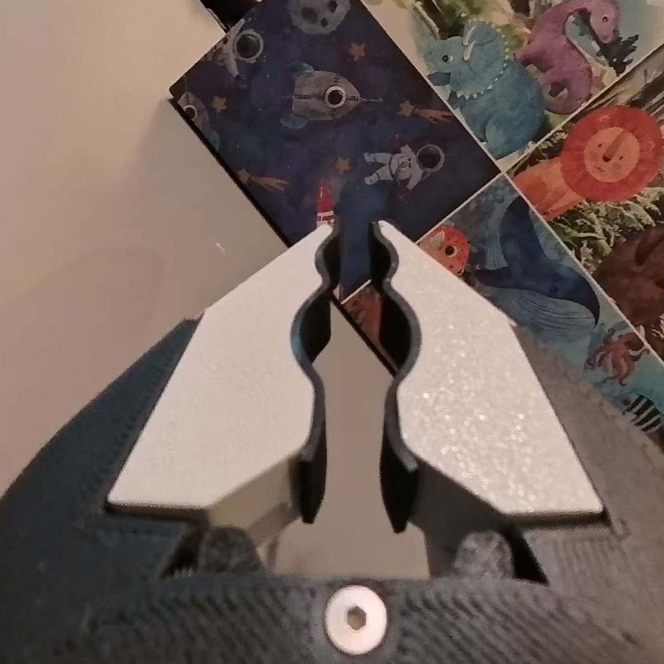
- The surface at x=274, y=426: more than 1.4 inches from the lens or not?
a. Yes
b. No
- a
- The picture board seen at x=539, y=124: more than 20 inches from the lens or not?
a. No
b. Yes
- a
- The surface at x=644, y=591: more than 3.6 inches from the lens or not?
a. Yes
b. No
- b
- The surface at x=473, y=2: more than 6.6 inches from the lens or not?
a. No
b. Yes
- b
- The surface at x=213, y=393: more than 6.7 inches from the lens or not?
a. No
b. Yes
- a
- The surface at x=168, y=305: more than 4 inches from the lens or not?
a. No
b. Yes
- b
